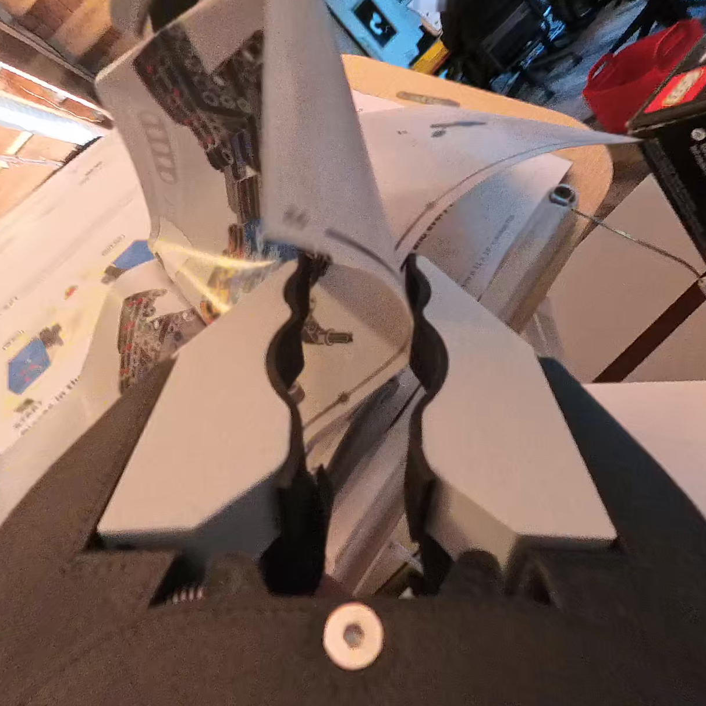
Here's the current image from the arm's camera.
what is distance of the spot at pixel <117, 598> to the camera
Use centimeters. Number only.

5.9

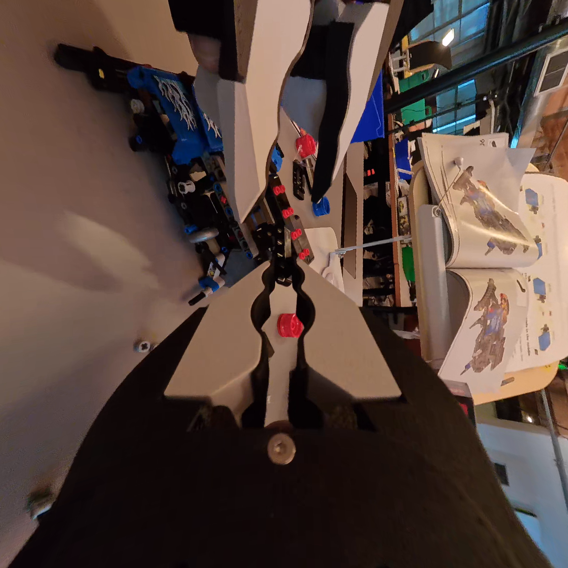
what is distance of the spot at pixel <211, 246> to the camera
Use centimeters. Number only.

19.0

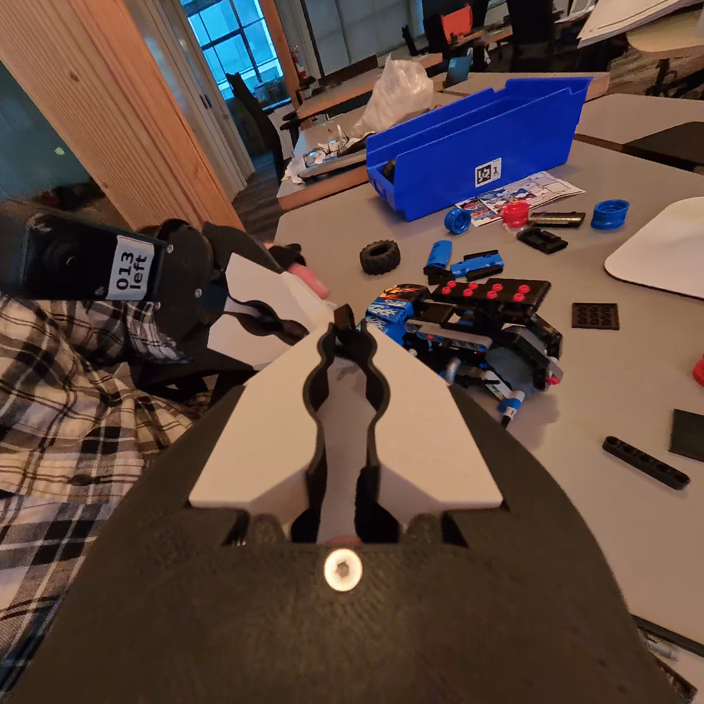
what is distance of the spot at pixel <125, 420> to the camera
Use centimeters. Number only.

25.8

